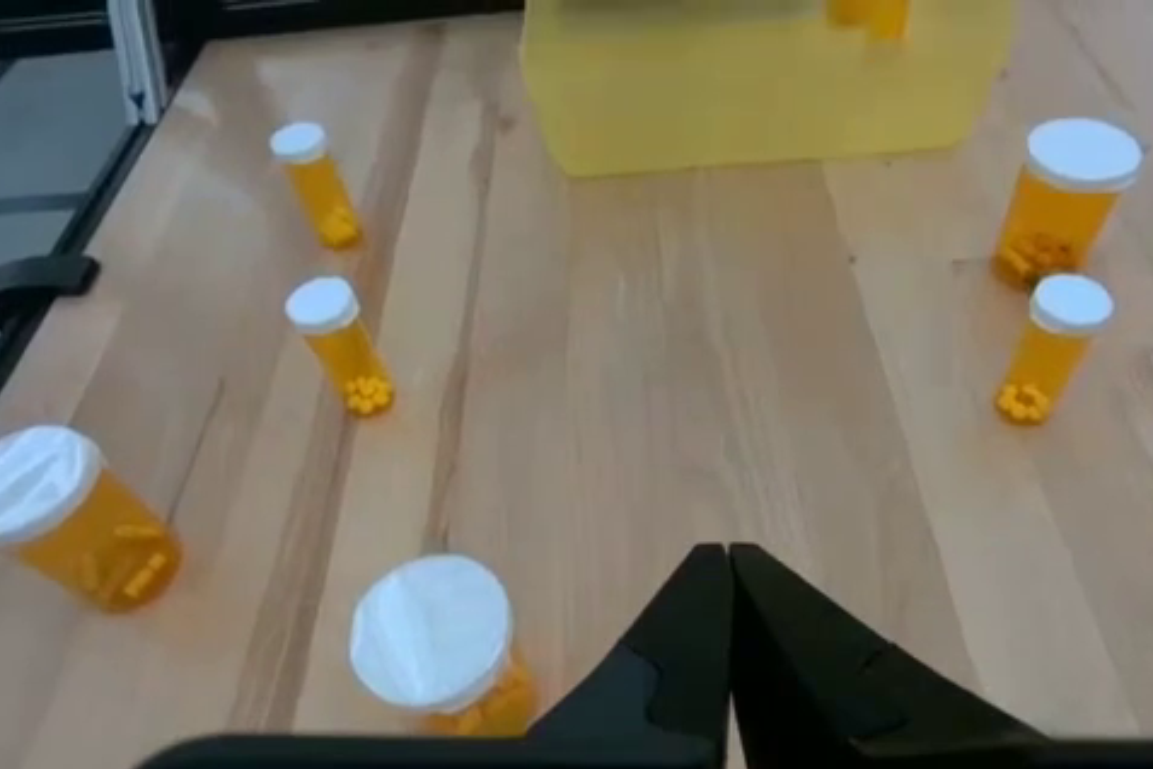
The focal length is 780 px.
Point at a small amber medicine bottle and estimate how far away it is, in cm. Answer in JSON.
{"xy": [296, 143], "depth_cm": 37.6}
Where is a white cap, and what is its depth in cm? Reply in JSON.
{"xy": [22, 484], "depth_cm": 25.6}
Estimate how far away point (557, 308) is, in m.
0.382
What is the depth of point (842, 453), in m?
0.320
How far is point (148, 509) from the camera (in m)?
0.302
